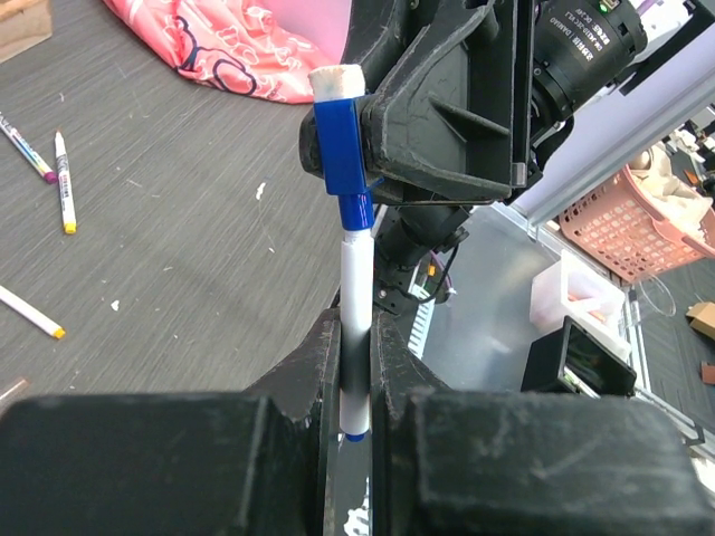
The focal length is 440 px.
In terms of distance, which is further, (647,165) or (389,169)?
(647,165)

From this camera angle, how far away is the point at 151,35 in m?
0.590

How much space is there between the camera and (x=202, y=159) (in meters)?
0.556

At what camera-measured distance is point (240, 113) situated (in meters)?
0.633

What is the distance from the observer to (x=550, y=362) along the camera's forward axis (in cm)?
59.4

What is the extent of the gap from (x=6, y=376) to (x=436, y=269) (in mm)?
521

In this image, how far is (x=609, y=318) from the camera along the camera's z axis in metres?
0.754

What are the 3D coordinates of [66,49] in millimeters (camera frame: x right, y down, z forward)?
(-362, -273, 537)

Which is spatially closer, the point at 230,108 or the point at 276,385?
the point at 276,385

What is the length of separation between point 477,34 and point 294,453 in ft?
0.500

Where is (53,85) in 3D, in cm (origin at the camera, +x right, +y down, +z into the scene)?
(-35.5, -21.5, 50.3)

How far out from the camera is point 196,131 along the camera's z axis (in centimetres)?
57.4

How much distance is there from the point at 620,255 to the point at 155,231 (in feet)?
2.823

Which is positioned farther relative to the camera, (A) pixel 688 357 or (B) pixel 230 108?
(A) pixel 688 357

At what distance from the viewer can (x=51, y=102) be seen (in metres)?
0.492

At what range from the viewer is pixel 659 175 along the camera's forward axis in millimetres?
834

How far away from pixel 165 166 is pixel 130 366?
24.8 cm
